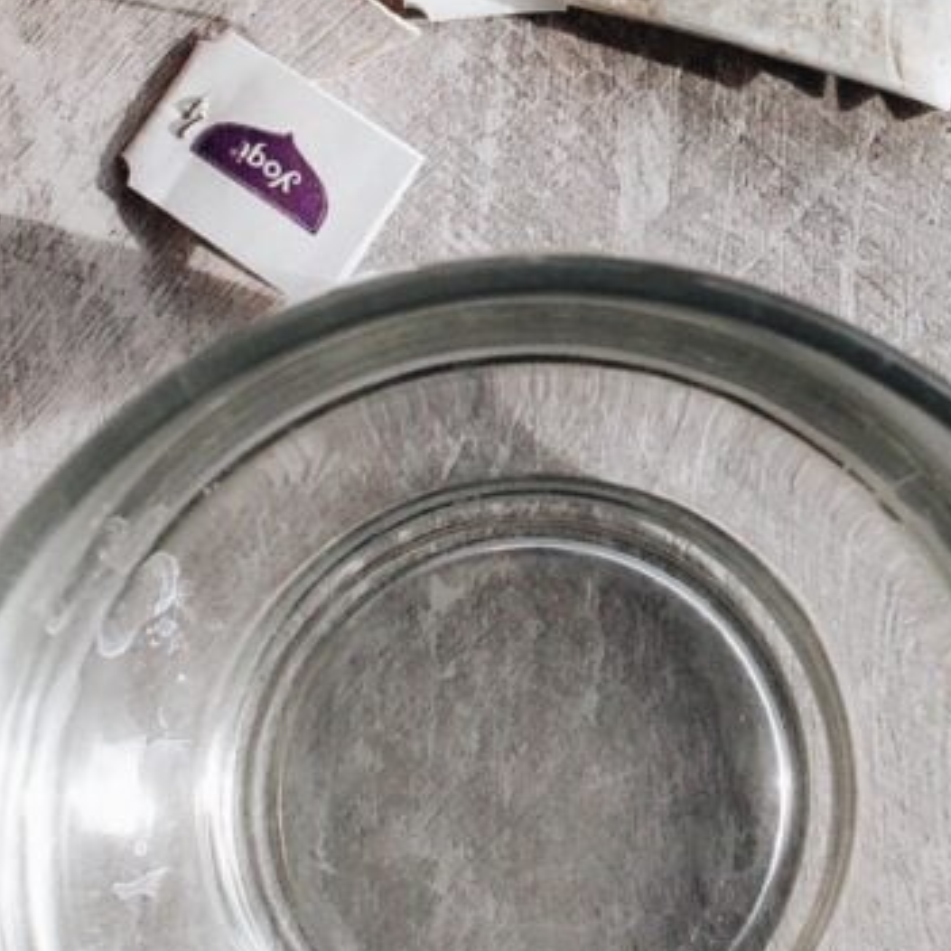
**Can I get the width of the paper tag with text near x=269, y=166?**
~23 mm

